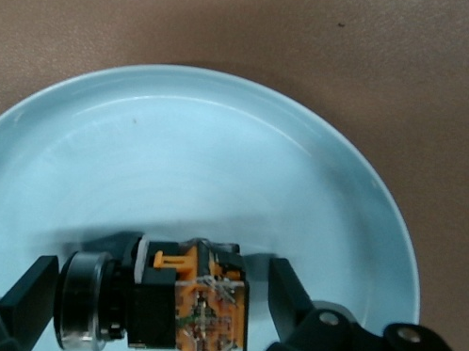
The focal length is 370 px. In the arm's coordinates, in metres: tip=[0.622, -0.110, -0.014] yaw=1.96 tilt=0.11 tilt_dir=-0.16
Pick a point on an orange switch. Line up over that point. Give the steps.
Orange switch: at (166, 306)
Going straight down, the gripper lands at: (163, 278)
Error right in the image ≈ 0.007 m
Error up in the image ≈ 0.013 m, ignoring height (the point only appears below the landing spot because of the viewpoint)
Image right, in the arm's axes = (cos(yaw), sin(yaw)) = (cos(1.96), sin(1.96)) = (-0.379, 0.925)
Image up, in the arm's axes = (-sin(yaw), cos(yaw)) = (-0.925, -0.379)
Move = error right · image right + error up · image up = 0.007 · (-0.379, 0.925) + 0.013 · (-0.925, -0.379) = (-0.015, 0.002) m
Target = tip + move = (0.622, -0.110) + (-0.015, 0.002) = (0.607, -0.108) m
Distance to move = √((-0.015)² + 0.002²) = 0.015 m
Lined up before moving (within 0.02 m)? 0.015 < 0.02, so yes
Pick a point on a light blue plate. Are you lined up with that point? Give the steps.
Light blue plate: at (166, 127)
Going straight down, the gripper lands at: (163, 278)
Error right in the image ≈ 0.005 m
Error up in the image ≈ 0.071 m
Image right, in the arm's axes = (cos(yaw), sin(yaw)) = (cos(1.96), sin(1.96)) = (-0.379, 0.925)
Image up, in the arm's axes = (-sin(yaw), cos(yaw)) = (-0.925, -0.379)
Move = error right · image right + error up · image up = 0.005 · (-0.379, 0.925) + 0.071 · (-0.925, -0.379) = (-0.068, -0.022) m
Target = tip + move = (0.622, -0.110) + (-0.068, -0.022) = (0.554, -0.132) m
Distance to move = √((-0.068)² + (-0.022)²) = 0.071 m
Lined up (within 0.02 m)? 0.071 ≥ 0.02, so no
